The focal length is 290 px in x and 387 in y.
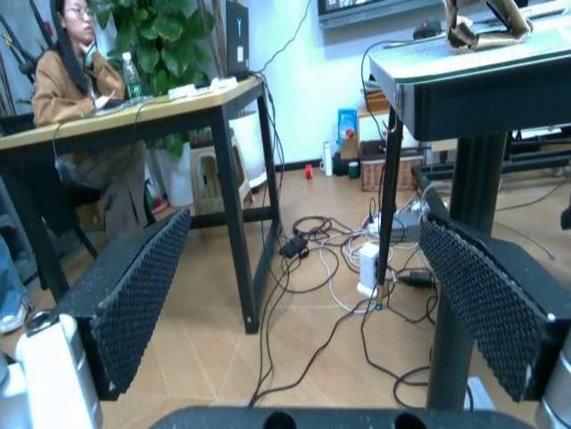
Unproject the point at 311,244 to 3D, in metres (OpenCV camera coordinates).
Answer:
(0.165, 0.128, 1.700)

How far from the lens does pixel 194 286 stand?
5.177 feet

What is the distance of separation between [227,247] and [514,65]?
1723 millimetres

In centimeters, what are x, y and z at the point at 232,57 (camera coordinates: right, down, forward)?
(-24.7, -56.8, 138.6)

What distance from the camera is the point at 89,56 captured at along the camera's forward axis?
1566 mm

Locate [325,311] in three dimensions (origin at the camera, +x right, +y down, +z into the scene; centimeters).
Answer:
(18.1, 31.4, 125.8)

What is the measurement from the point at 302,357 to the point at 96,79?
1.580 metres

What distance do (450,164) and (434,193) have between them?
17.74 inches

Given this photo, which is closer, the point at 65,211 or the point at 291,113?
the point at 65,211

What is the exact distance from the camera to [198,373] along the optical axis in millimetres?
1111

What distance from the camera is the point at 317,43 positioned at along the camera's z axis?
2465mm

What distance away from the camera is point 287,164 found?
2822 mm

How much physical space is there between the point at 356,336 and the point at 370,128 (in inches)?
59.76

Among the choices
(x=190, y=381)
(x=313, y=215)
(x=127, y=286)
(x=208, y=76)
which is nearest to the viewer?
(x=127, y=286)

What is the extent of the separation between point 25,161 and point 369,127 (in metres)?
2.096

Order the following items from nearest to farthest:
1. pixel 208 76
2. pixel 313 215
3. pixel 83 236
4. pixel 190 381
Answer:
pixel 190 381 → pixel 83 236 → pixel 313 215 → pixel 208 76

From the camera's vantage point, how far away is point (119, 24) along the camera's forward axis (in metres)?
2.148

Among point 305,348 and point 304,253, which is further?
point 304,253

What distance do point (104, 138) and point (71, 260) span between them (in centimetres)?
143.1

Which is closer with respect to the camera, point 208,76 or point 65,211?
point 65,211

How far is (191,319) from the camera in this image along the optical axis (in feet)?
4.489

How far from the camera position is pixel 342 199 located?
2.142 meters

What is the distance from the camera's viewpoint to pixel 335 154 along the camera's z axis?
104.54 inches
